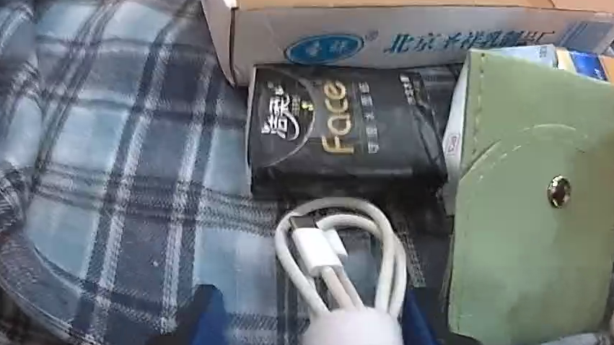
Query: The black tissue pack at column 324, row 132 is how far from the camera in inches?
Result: 5.4 inches.
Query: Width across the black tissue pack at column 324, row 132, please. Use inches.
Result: 2.5 inches.
